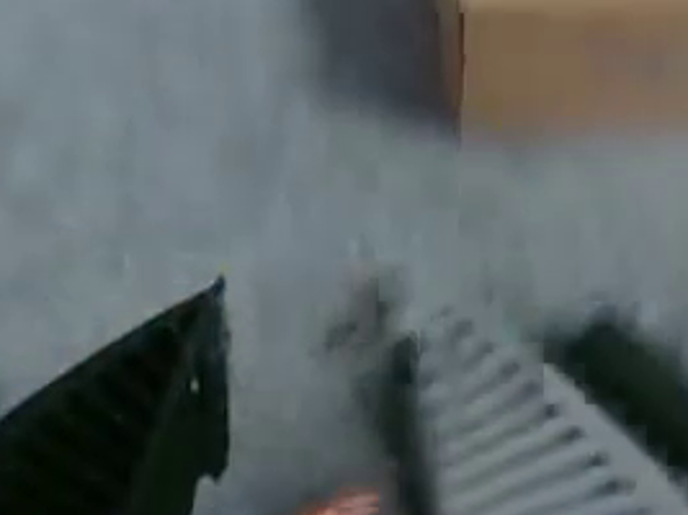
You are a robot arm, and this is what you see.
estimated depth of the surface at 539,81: 286 mm
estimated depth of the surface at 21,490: 98 mm
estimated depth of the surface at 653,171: 297 mm
